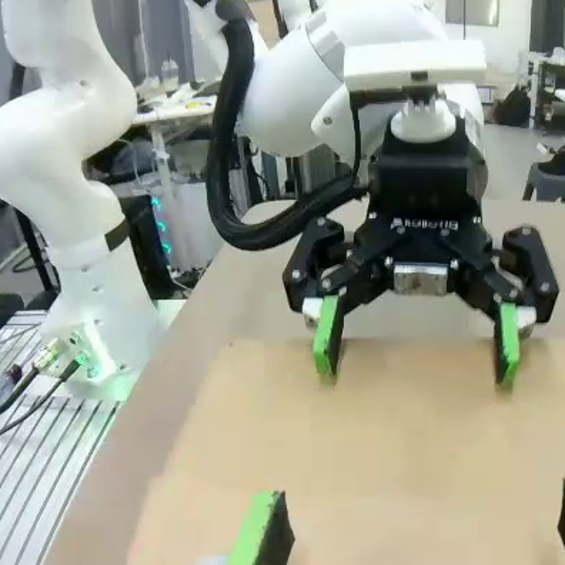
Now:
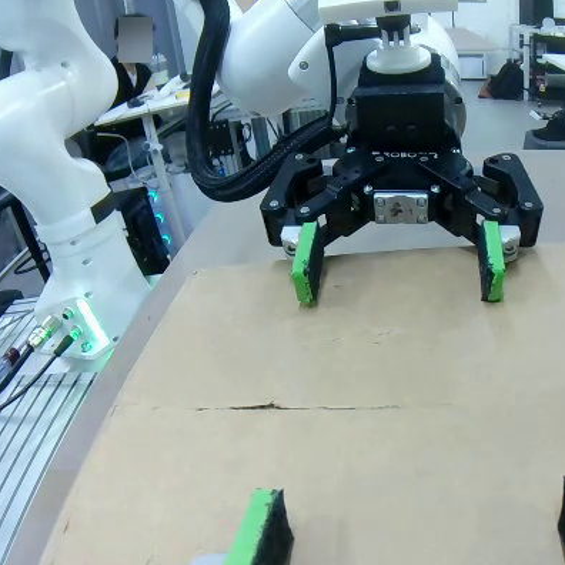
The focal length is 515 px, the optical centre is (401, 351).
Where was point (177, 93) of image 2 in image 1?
[187, 102]
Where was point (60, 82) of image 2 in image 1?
[79, 102]
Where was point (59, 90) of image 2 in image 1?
[77, 111]
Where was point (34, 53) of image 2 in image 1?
[52, 70]
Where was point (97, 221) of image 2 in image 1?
[111, 249]
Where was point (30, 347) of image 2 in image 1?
[36, 369]
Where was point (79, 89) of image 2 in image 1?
[98, 110]
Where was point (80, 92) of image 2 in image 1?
[99, 113]
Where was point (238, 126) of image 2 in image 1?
[246, 140]
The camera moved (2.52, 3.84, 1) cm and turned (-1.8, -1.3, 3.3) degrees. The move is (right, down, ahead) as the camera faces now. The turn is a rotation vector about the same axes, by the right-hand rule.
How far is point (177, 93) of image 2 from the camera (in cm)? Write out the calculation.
In image 1: (187, 102)
Lens distortion: too large to triangulate
Depth by eye ~ 189.3 cm
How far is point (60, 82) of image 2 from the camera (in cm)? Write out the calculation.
In image 1: (79, 102)
Lens distortion: too large to triangulate
Depth by eye ~ 45.2 cm
